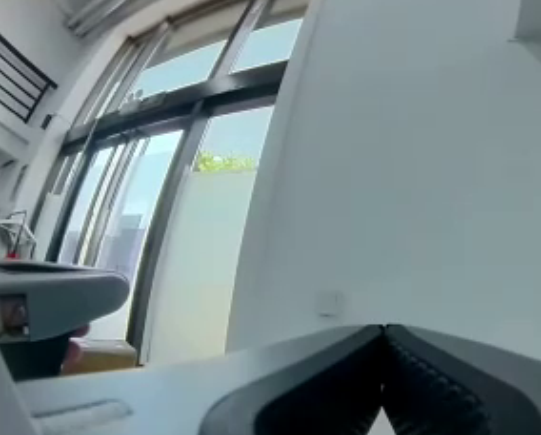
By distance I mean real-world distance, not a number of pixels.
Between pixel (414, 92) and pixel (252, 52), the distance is 193.3 centimetres.
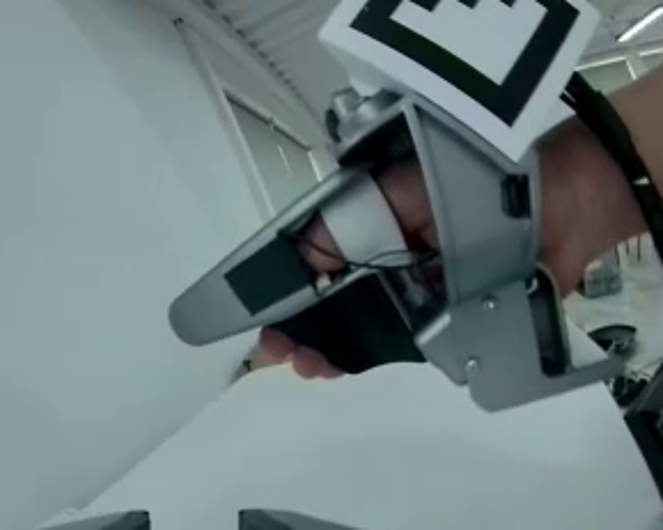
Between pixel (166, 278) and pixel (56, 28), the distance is 82.9 centimetres.
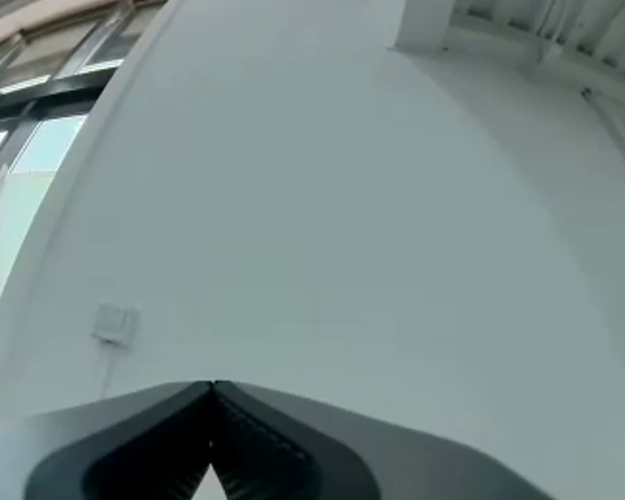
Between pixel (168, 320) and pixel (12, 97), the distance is 233.7 centimetres.
